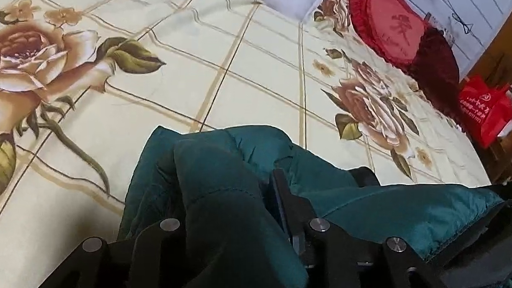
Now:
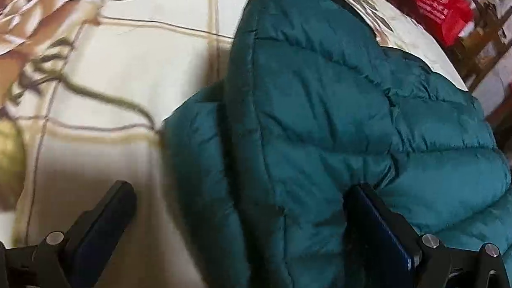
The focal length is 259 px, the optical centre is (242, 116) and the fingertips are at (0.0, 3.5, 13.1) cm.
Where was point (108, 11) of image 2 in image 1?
[114, 81]
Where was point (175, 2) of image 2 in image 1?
[177, 86]
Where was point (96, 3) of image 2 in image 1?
[105, 72]
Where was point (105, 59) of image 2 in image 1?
[96, 124]
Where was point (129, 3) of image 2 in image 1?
[135, 78]
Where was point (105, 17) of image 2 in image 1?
[110, 86]
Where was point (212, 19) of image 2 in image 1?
[205, 107]
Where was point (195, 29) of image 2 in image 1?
[184, 115]
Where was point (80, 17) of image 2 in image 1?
[86, 82]
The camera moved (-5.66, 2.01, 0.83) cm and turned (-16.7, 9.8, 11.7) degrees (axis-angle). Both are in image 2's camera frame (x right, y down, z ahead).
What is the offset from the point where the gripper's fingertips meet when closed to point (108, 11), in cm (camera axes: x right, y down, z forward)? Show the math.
Match in image 1: (114, 81)
Lens distortion: large, but it mostly cancels out here
Without the rotation = (114, 81) rotated by (16.7, -9.8, -11.7) degrees = (26, 28)
Parallax in x = 26 - 108 = -82 px
Pixels from centre = 26 - 242 = -216 px
Depth = (focal length * move right - pixels from centre * move ahead) / parallax = (259 * (-5.66) - (-216) * 0.83) / (-82) = (-1465.94 - (-179.28)) / (-82) = -1286.66 / (-82) = 15.7 cm
Right of the camera ~ -9.6 cm
Down from the camera ~ -7.5 cm
Offset = (right, down, depth) - fingertips = (-9.6, -7.5, 15.7) - (0.0, 3.5, 13.1) = (-9.6, -11.0, 2.6) cm
Between the fingers? no
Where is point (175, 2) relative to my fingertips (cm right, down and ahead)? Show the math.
Match in image 1: (177, 86)
Lens distortion: large, but it mostly cancels out here
Without the rotation = (177, 86) rotated by (16.7, -9.8, -11.7) degrees = (106, 21)
Parallax in x = 106 - 175 = -69 px
Pixels from centre = 106 - 242 = -136 px
Depth = (focal length * move right - pixels from centre * move ahead) / parallax = (259 * (-5.66) - (-136) * 0.83) / (-69) = (-1465.94 - (-112.88)) / (-69) = -1353.06 / (-69) = 19.6 cm
Right of the camera ~ -5.6 cm
Down from the camera ~ -9.5 cm
Offset = (right, down, depth) - fingertips = (-5.6, -9.5, 19.6) - (0.0, 3.5, 13.1) = (-5.6, -13.0, 6.5) cm
Between the fingers? no
